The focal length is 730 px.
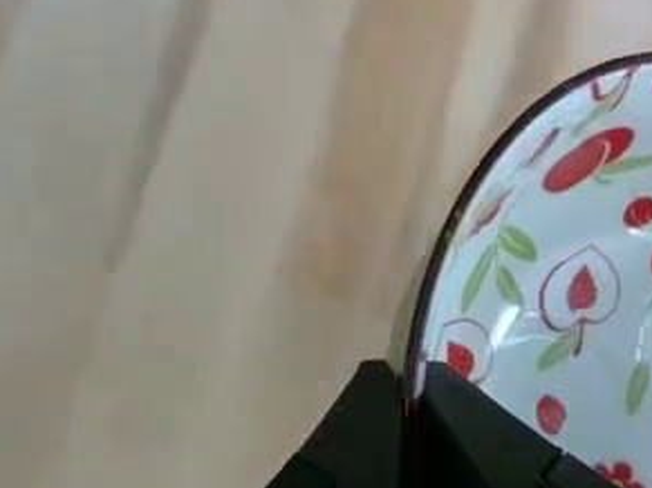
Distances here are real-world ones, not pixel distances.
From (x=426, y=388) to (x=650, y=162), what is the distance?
76 millimetres

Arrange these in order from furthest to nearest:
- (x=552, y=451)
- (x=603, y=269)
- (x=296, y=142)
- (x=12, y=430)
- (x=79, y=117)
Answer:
(x=296, y=142) → (x=79, y=117) → (x=12, y=430) → (x=603, y=269) → (x=552, y=451)

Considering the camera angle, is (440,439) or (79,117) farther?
(79,117)

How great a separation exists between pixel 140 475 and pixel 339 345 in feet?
0.225

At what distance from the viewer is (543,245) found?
0.138 m

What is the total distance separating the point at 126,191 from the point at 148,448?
70 mm

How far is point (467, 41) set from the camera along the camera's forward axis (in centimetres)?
26.7

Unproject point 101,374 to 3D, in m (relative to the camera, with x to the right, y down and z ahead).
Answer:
(-0.059, 0.035, 0.191)

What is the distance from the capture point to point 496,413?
0.086 metres

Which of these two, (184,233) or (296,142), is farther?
(296,142)

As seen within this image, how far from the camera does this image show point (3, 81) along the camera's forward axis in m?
0.197

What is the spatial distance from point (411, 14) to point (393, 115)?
40mm

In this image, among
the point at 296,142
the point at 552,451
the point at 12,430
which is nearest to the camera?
the point at 552,451

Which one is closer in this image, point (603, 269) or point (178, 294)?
point (603, 269)

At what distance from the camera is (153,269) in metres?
0.203

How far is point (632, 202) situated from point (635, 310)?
0.077ft

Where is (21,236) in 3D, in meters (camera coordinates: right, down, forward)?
(-0.079, -0.002, 0.191)

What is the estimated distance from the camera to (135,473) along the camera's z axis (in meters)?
0.189

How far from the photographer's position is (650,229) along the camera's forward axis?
14.7 cm

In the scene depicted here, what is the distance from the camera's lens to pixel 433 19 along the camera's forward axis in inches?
10.33

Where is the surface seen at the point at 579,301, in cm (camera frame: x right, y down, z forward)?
(5.1, 1.2, 14.5)

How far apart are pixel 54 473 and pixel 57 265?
5.3 cm

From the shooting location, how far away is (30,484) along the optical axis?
0.179m
